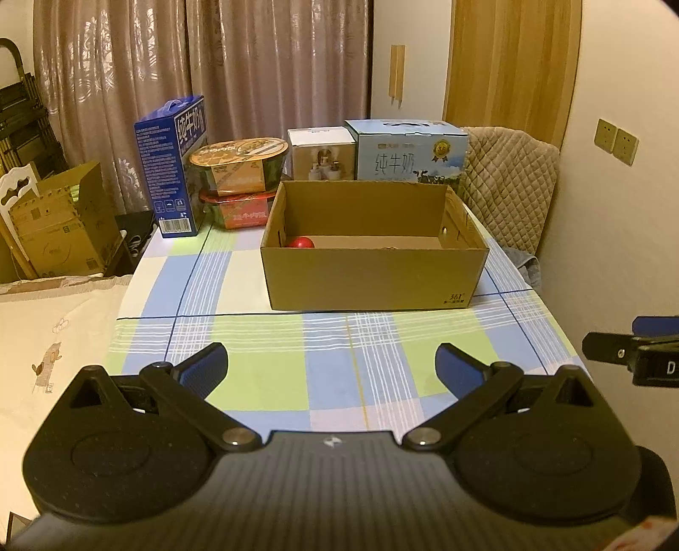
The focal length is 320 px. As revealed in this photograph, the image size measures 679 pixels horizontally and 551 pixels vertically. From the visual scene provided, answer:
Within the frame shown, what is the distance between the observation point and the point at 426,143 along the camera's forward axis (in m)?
0.643

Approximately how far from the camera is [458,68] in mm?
668

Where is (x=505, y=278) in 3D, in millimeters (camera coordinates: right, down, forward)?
(353, 19, 575)

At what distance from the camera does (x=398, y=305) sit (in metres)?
0.506

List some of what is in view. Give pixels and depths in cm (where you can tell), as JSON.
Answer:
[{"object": "checked tablecloth", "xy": [255, 339], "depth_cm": 46.9}, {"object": "red ball", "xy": [299, 242]}, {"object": "cardboard box", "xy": [374, 271], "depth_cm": 45.2}]

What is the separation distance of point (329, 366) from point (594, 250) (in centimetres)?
94.1

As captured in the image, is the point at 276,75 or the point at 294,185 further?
the point at 276,75

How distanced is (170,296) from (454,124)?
2.695ft

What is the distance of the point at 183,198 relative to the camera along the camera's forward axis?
0.608 m

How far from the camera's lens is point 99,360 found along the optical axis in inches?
26.90

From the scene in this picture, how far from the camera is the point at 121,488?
3.7 cm

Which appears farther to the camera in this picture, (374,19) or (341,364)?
(374,19)

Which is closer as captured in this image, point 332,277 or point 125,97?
point 332,277

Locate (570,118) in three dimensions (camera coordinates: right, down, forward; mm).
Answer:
(817, -516, 759)

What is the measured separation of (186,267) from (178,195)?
0.156 m

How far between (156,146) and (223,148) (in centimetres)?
14.6

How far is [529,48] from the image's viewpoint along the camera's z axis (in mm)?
615

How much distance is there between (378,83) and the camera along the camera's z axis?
4.144 feet
